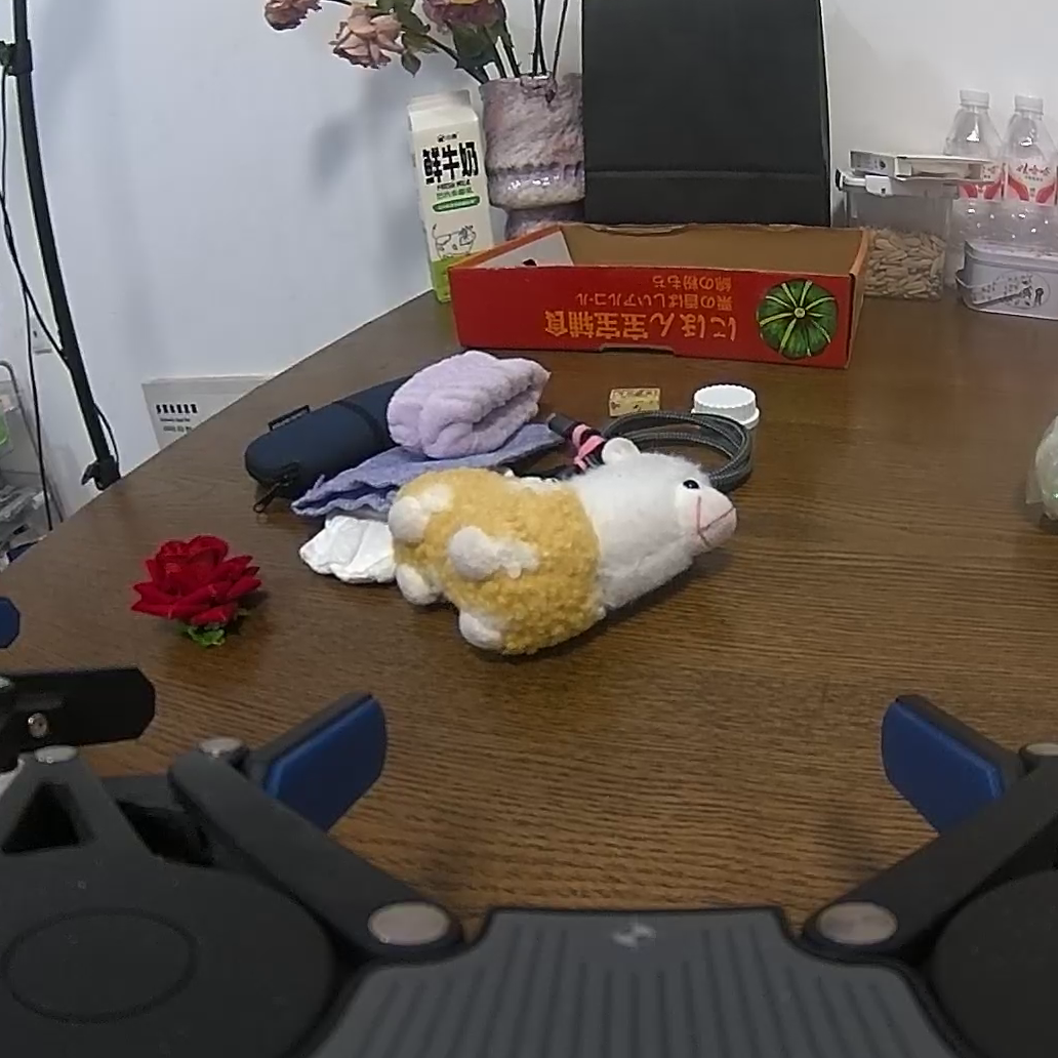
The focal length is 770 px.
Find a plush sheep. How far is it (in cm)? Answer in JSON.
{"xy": [533, 561], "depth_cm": 25.1}
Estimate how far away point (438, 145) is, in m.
0.709
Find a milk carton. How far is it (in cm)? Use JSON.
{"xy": [448, 145], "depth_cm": 71.3}
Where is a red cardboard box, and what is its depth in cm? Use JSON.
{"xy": [722, 292], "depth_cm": 52.8}
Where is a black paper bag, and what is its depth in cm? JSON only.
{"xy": [704, 89], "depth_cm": 66.4}
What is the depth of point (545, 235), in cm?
74.3
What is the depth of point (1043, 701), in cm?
23.7
